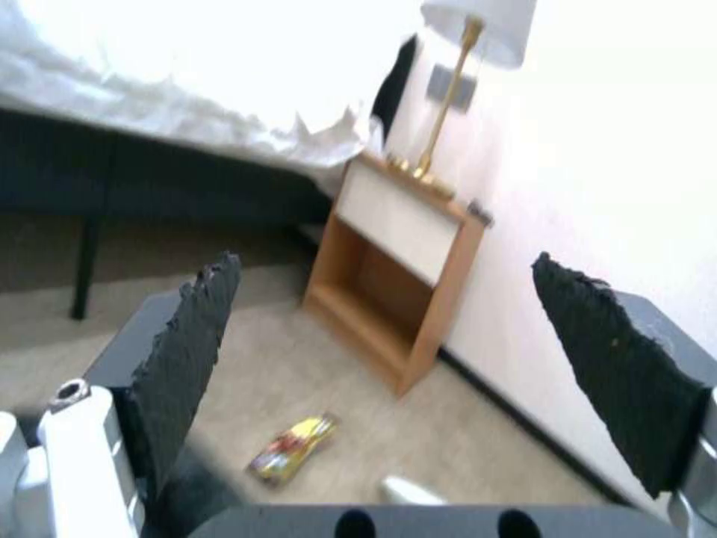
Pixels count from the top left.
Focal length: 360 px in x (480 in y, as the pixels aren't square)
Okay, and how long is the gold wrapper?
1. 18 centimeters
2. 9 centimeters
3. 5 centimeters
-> 1
